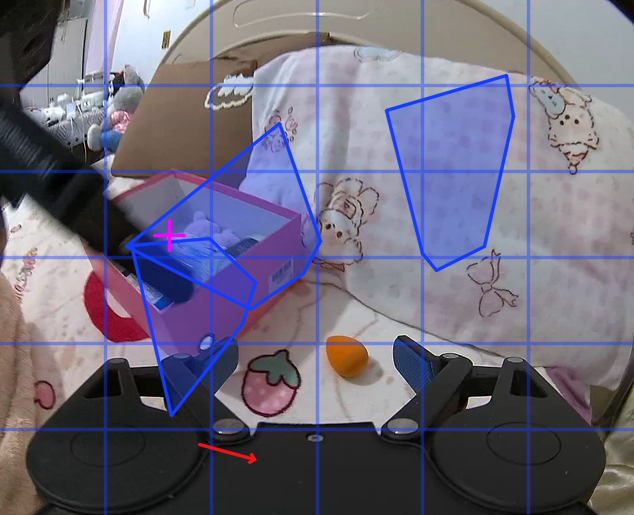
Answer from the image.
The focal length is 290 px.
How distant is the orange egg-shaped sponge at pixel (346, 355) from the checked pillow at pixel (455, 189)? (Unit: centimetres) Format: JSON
{"answer_cm": 23.2}
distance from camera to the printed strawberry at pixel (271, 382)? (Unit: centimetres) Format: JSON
{"answer_cm": 28.9}
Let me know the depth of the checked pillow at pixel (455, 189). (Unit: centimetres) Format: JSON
{"answer_cm": 31.8}
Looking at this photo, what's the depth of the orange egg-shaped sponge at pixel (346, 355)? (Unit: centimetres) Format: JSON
{"answer_cm": 28.8}
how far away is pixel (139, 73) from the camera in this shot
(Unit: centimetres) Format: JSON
{"answer_cm": 100.3}
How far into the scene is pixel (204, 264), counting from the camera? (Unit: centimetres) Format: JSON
{"answer_cm": 32.9}
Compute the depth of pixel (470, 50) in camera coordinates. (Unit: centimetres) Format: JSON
{"answer_cm": 27.7}
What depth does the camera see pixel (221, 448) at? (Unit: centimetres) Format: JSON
{"answer_cm": 5.1}
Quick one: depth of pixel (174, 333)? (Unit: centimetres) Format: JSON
{"answer_cm": 23.9}
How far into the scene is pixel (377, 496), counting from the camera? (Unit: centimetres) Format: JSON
{"answer_cm": 3.9}
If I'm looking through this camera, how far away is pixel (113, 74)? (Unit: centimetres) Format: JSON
{"answer_cm": 106.7}
